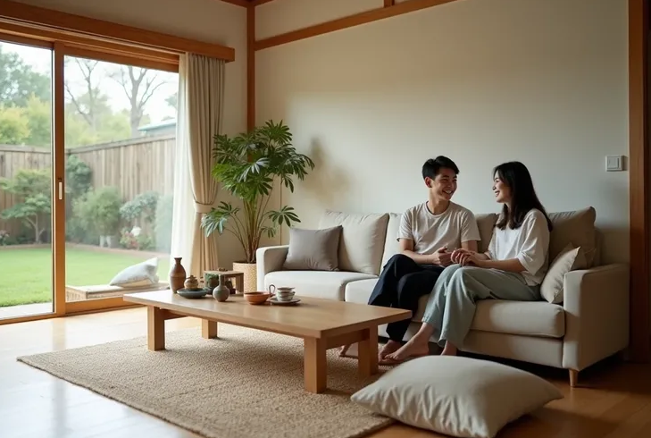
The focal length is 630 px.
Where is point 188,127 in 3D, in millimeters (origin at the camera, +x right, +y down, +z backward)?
(-1216, -815, -5588)

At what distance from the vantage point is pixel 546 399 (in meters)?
2.62

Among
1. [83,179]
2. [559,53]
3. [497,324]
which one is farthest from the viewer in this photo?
[83,179]

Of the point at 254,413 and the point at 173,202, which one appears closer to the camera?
the point at 254,413

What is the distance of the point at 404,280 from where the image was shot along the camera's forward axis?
358cm

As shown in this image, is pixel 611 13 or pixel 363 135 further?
pixel 363 135

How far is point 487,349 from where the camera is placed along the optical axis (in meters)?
3.32

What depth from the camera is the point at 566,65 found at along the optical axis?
3.98 m

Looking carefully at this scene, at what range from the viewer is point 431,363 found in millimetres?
2626

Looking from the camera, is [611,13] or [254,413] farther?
[611,13]

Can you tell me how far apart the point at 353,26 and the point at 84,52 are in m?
2.21

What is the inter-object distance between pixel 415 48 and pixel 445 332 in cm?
239

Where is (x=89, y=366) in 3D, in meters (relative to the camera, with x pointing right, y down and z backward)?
(-1.27, 0.79, -3.39)

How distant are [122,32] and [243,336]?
2.68 m

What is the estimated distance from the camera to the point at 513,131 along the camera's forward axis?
13.9 feet

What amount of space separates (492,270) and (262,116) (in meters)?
3.27

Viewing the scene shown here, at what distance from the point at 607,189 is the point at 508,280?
98 cm

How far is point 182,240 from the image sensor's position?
564 cm

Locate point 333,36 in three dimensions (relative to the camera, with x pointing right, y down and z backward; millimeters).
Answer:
(69, -1558, -5358)

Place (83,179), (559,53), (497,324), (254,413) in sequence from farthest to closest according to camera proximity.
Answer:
(83,179) → (559,53) → (497,324) → (254,413)

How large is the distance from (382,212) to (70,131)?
2.59 meters

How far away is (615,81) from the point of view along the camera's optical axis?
3.76 meters

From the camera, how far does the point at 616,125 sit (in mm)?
3765
